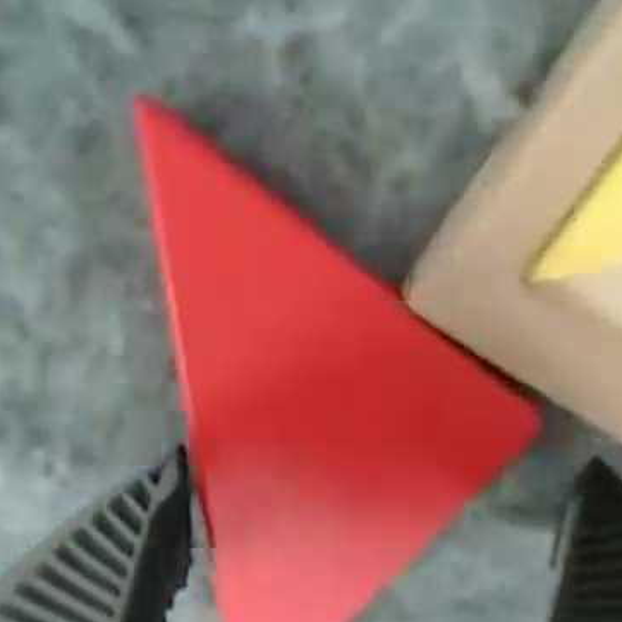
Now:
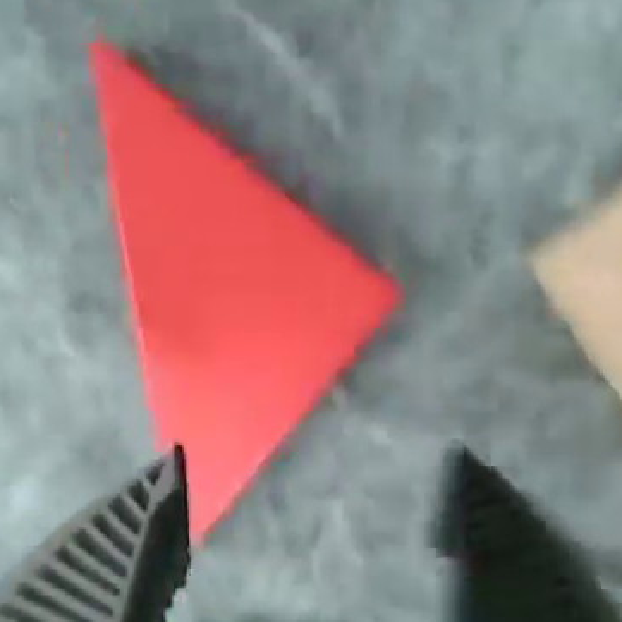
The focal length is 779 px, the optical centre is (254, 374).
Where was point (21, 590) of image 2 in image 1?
on the gripper
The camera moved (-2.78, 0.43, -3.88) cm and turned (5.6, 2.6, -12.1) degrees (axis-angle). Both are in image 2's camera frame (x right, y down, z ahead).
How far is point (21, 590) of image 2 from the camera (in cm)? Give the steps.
Same point in image 1: it moves with the camera, so can't triangulate
Depth ≈ 9.4 cm
